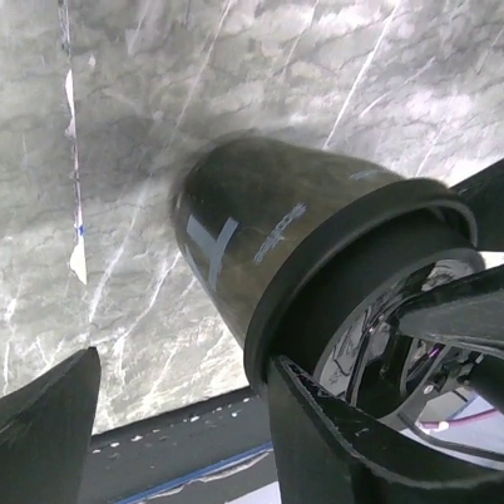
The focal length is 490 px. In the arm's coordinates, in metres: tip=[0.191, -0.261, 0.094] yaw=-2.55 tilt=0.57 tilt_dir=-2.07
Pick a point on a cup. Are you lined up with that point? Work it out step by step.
Cup: at (266, 238)
Where the gripper would land: (92, 244)
Error right in the picture ~ 0.033 m
Error up in the picture ~ 0.031 m
Picture right, in the arm's axes = (cos(yaw), sin(yaw)) = (cos(-2.55), sin(-2.55)) = (-0.830, -0.558)
Picture up, in the arm's axes = (-sin(yaw), cos(yaw)) = (0.558, -0.830)
Move = error right * picture right + error up * picture up = 0.033 * (-0.830, -0.558) + 0.031 * (0.558, -0.830) = (-0.010, -0.044) m
Goal = tip + move = (0.191, -0.261) + (-0.010, -0.044) = (0.181, -0.305) m
Length of the move = sqrt((-0.010)**2 + (-0.044)**2) = 0.045 m
Lined up (within 0.02 m)? 0.045 >= 0.02, so no
